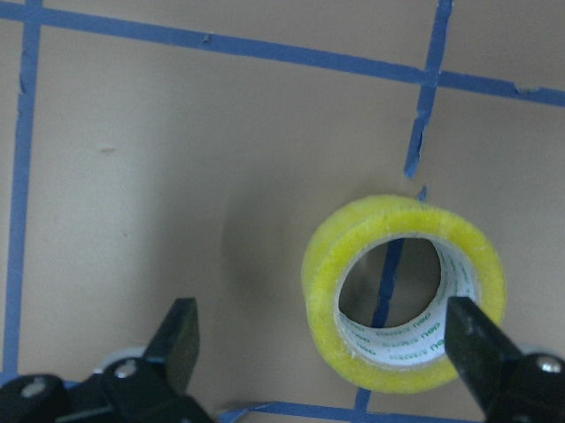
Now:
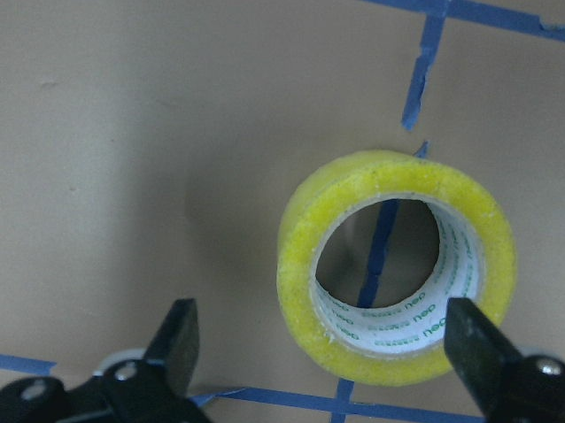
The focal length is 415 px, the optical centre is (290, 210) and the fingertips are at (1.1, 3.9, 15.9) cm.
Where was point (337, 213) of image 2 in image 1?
[356, 251]
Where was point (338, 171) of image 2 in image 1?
[355, 215]
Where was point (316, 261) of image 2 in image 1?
[339, 290]
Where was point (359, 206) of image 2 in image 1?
[373, 245]
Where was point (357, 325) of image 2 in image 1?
[373, 342]
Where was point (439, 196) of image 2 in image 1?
[439, 234]
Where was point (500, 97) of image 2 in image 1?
[485, 149]
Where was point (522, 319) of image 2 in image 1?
[515, 332]
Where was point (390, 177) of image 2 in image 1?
[398, 220]
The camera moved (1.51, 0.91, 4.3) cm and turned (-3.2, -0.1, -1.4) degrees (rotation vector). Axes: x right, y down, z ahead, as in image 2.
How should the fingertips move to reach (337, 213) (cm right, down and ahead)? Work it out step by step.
Match in image 1: (356, 251)
Lens distortion: small
Without the rotation = (356, 251) rotated by (3.2, 0.1, 1.4) degrees = (356, 229)
Shift in x = 356 - 337 = 19 px
Pixels from centre = 356 - 290 = 66 px
Depth = (focal length · move right - pixels from centre · move ahead) / shift = (415 · 1.51 - 66 · 4.3) / 19 = (626.65 - 283.8) / 19 = 342.85 / 19 = 18.0 cm
Right of the camera = (x - centre x) · depth / focal length = (337 - 290) · 18.0 / 415 = 2.0 cm
Down from the camera = (y - centre y) · depth / focal length = (213 - 210) · 18.0 / 415 = 0.1 cm
From the fingertips = (right, down, depth) - fingertips = (2.0, 0.1, 18.0) - (1.1, 3.9, 15.9) = (0.9, -3.8, 2.1) cm
Would the fingertips close on that exact spot? no
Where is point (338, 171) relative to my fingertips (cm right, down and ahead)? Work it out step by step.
Match in image 1: (355, 215)
Lens distortion: small
Without the rotation = (355, 215) rotated by (3.2, 0.1, 1.4) degrees = (356, 193)
Shift in y = 193 - 171 = 22 px
Pixels from centre = 193 - 210 = -17 px
Depth = (focal length · move down - pixels from centre · move ahead) / shift = (415 · 0.91 - (-17) · 4.3) / 22 = (377.65 - (-73.1)) / 22 = 450.75 / 22 = 20.5 cm
Right of the camera = (x - centre x) · depth / focal length = (338 - 290) · 20.5 / 415 = 2.4 cm
Down from the camera = (y - centre y) · depth / focal length = (171 - 210) · 20.5 / 415 = -1.9 cm
From the fingertips = (right, down, depth) - fingertips = (2.4, -1.9, 20.5) - (1.1, 3.9, 15.9) = (1.3, -5.8, 4.6) cm
Would the fingertips close on that exact spot? no
